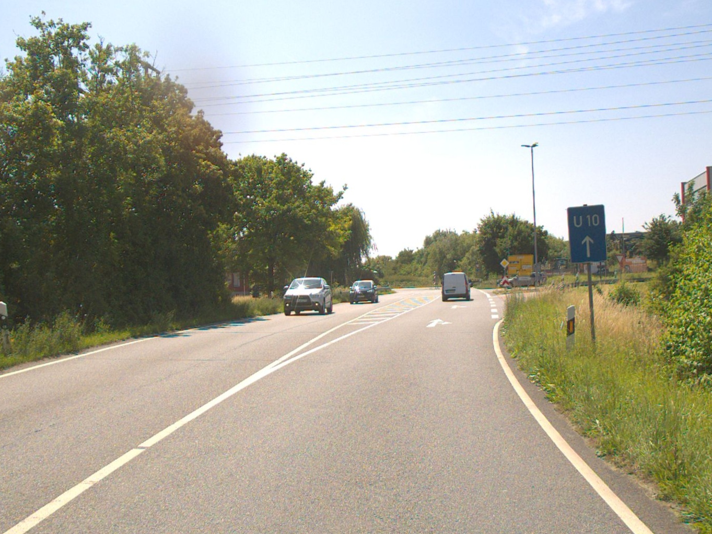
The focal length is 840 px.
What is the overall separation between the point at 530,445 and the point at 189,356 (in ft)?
30.3

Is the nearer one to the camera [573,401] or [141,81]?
[573,401]

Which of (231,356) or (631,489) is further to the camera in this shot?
(231,356)

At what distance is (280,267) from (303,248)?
167 inches

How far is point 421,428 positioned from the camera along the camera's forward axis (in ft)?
27.8

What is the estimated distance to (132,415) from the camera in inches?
366

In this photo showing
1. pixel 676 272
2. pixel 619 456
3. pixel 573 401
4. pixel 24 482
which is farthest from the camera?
pixel 676 272

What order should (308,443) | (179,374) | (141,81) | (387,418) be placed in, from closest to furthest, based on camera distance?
(308,443) < (387,418) < (179,374) < (141,81)

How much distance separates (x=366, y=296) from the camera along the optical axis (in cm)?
5962

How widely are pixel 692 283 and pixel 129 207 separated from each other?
17511 millimetres

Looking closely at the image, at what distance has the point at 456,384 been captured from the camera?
11.8 metres

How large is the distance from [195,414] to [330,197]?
6266 cm

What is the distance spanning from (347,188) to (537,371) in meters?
60.2

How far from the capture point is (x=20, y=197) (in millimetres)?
20420

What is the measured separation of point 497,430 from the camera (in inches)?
331

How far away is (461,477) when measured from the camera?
258 inches

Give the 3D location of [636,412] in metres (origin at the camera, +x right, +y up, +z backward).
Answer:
(2.61, -1.29, -7.86)

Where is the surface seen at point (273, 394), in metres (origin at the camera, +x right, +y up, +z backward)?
(-1.04, -1.55, -10.67)

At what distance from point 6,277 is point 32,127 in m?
3.57

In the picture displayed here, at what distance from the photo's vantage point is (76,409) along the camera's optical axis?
9550 millimetres

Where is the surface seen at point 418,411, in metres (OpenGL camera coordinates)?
(0.69, -1.54, -9.41)

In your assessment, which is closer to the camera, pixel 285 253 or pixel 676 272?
pixel 676 272

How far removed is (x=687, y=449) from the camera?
603 cm
